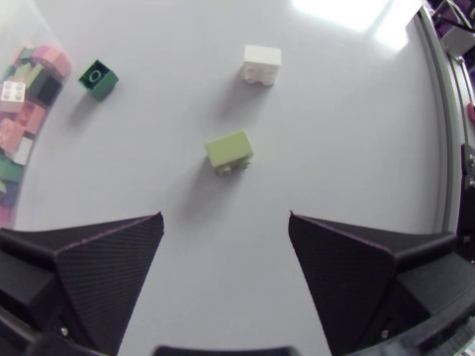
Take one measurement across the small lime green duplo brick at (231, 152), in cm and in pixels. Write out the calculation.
Real size ≈ 3.1 cm
Opposite edges: (209, 161), (250, 146)
Apparent size = √((250 − 209)² + (161 − 146)²) = 44 px
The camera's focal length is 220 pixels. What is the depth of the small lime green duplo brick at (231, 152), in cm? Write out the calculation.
Depth = focal length × real size ÷ apparent size = 220 × 3.1 ÷ 44 = 15.5 cm
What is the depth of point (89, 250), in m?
0.05
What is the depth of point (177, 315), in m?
0.16
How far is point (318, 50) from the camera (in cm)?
21.2
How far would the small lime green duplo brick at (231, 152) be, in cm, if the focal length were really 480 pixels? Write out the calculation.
Depth = focal length × real size ÷ apparent size = 480 × 3.1 ÷ 44 = 33.8 cm
